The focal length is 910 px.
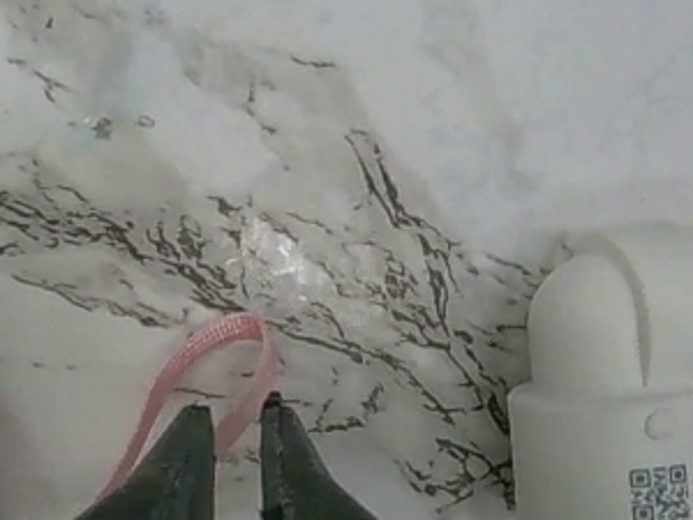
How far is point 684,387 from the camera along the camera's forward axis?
0.532 feet

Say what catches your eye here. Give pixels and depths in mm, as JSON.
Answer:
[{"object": "pink strap", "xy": [227, 327], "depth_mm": 175}]

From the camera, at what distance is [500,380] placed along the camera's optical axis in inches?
7.40

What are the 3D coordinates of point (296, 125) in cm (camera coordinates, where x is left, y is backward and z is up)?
(1.0, -17.8, 2.6)

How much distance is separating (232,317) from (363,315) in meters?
0.026

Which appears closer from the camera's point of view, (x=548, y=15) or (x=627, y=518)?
(x=627, y=518)

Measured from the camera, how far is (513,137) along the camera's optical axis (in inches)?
7.40

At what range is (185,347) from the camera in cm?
17.3

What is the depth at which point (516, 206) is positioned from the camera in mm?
188

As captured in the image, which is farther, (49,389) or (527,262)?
(527,262)

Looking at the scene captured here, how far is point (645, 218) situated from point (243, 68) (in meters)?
0.089

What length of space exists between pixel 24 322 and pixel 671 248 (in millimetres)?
119

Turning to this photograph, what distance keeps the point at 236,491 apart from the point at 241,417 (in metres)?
0.015

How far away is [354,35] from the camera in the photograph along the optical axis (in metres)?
0.180

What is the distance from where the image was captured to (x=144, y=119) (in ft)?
0.562

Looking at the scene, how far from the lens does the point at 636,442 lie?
0.524 ft

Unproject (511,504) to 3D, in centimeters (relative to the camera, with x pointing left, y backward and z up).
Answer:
(-3.4, -18.9, -5.1)
